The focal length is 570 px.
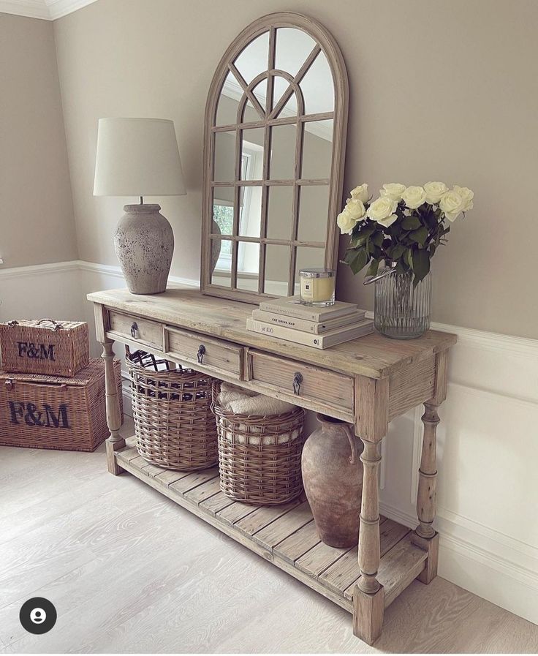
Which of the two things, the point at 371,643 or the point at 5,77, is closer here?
the point at 371,643

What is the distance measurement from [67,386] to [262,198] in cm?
140

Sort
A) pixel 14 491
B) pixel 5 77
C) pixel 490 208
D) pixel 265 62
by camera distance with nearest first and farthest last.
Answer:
pixel 490 208 → pixel 265 62 → pixel 14 491 → pixel 5 77

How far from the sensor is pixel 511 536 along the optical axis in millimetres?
1772

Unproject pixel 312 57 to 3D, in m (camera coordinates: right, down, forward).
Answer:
(0.15, -0.91, 1.91)

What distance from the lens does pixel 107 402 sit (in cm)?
258

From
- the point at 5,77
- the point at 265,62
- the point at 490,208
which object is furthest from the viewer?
the point at 5,77

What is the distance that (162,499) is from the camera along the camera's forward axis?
241cm

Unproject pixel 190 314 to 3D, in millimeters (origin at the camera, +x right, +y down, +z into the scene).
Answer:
(-279, -47, 2006)

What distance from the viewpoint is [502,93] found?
1550 mm

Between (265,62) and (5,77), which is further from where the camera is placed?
(5,77)

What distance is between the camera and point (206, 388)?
7.61 ft

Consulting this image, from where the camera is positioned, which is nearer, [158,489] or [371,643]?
[371,643]

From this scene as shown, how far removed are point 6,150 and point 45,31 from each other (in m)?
0.69

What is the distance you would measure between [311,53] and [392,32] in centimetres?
29

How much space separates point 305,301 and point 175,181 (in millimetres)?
935

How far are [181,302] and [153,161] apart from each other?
0.57m

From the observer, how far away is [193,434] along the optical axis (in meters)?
2.36

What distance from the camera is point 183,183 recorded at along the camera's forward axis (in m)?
2.37

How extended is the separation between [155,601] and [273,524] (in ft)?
1.54

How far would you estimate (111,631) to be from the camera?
1.72 m

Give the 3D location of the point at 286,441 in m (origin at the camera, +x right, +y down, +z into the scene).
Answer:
(0.07, 0.42, 2.11)

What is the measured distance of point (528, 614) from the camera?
5.73 feet
